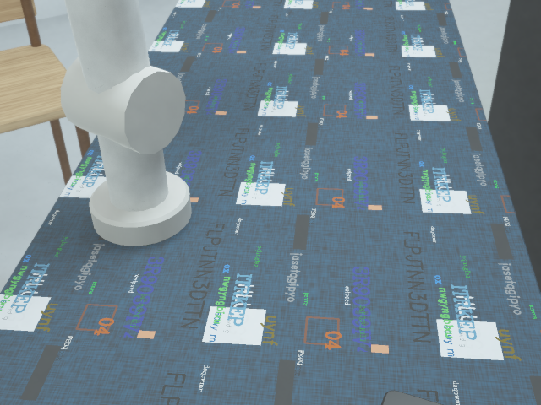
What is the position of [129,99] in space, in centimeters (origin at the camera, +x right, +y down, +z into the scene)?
(-14.1, -10.3, 68.3)

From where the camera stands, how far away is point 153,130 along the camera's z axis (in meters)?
0.727

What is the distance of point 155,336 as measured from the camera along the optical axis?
67.9 centimetres

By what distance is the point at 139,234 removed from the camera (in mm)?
780

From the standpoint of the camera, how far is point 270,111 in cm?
105.3

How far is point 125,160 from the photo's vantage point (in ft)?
2.462

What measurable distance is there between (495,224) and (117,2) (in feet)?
1.626

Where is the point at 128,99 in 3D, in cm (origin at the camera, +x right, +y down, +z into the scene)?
(-14.2, -10.3, 68.3)

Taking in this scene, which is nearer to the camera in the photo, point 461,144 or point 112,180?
point 112,180

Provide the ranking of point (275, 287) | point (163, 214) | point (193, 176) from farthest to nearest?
1. point (193, 176)
2. point (163, 214)
3. point (275, 287)

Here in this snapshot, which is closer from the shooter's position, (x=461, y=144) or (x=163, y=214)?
(x=163, y=214)

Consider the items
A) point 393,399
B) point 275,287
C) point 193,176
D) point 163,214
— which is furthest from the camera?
point 193,176

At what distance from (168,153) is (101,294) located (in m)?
0.287

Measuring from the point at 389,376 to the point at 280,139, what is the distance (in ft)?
1.458

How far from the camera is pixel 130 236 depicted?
2.563 feet

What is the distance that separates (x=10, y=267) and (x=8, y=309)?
118.4 centimetres

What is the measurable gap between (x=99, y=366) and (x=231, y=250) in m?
0.206

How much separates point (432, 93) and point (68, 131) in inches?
64.74

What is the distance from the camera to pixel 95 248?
2.602 ft

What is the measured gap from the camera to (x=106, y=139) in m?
0.740

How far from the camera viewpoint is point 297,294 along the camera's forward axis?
2.370ft

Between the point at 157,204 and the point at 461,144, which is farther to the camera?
the point at 461,144

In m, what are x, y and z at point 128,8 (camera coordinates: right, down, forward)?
(-0.137, -0.188, 0.662)
